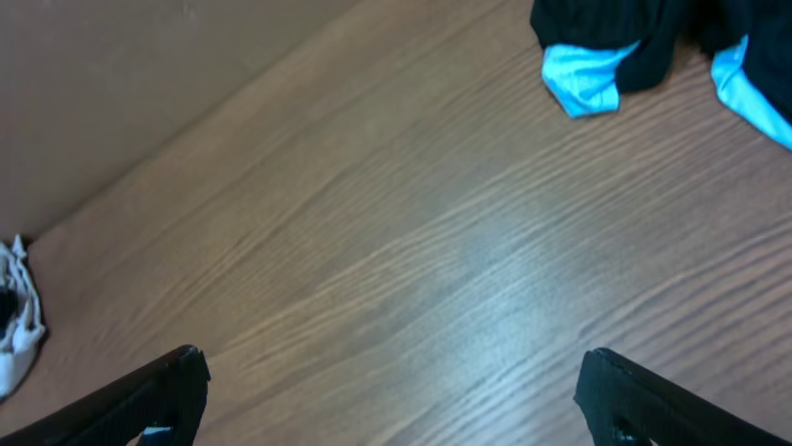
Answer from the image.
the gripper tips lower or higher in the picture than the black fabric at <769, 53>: Lower
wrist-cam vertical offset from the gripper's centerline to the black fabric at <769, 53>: Up by 6 cm
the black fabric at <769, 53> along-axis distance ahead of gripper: 29 cm
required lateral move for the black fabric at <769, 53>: Right
